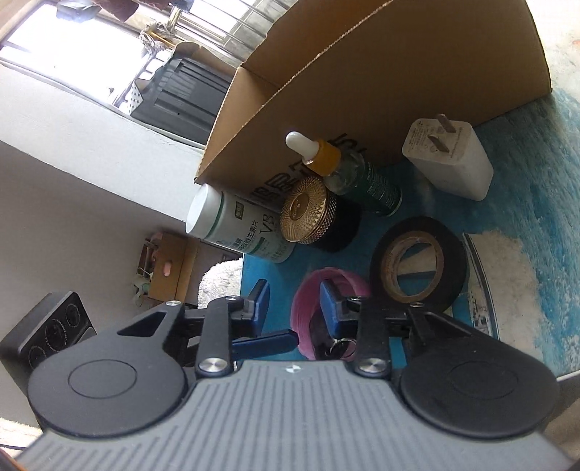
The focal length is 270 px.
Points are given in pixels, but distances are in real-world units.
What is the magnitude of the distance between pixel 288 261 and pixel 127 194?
0.806 m

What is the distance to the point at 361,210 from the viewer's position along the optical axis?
0.221 meters

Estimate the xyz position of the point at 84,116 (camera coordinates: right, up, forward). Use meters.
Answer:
(-0.782, 0.401, 0.728)

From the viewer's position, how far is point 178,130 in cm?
105.6

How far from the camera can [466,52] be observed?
102 millimetres

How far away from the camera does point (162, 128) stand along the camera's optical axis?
1.014m

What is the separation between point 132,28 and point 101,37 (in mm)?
267

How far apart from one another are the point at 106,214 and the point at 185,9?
44.24 inches

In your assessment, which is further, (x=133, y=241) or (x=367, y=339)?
(x=133, y=241)

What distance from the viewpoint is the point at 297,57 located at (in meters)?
0.326

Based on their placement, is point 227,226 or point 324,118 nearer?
point 324,118

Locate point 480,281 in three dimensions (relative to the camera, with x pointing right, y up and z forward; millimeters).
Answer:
(106, -33, 126)

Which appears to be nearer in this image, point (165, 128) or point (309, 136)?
point (309, 136)

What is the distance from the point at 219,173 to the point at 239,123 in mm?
104

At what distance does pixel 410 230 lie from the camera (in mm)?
163

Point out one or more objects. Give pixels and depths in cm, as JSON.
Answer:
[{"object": "counter", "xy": [526, 203], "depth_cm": 11.3}, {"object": "white charger", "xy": [448, 163], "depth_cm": 11.9}, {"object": "tape roll", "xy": [417, 265], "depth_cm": 16.4}]

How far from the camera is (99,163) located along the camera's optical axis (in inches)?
29.97

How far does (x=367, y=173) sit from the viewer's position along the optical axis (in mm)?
167
